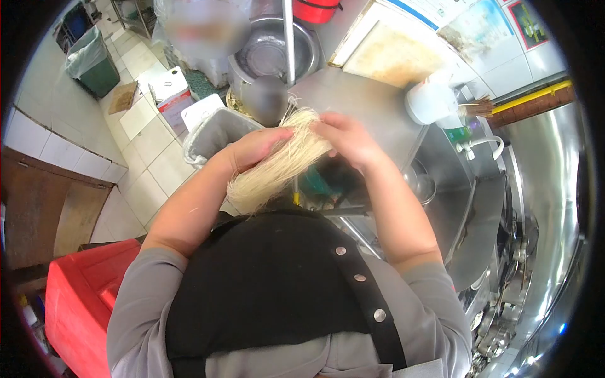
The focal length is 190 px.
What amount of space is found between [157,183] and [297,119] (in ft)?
3.898

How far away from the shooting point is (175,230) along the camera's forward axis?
26.0 centimetres

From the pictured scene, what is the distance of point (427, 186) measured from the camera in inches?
32.88

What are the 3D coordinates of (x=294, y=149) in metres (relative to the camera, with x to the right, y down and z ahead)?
(-0.003, -0.075, 0.328)

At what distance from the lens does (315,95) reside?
0.508 m

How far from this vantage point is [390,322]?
149mm

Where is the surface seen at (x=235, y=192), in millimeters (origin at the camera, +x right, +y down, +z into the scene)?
(-99, -2, 307)

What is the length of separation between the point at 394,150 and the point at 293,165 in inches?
15.63

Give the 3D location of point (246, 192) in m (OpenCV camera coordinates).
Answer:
(-0.084, -0.002, 0.320)

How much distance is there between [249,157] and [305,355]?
0.939ft

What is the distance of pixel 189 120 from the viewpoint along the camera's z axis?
2.845 feet

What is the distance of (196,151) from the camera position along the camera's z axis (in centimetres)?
70.0

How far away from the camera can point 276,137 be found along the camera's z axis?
0.312m

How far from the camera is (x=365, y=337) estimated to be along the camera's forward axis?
13.9cm

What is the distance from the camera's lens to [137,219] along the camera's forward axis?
105.4 cm
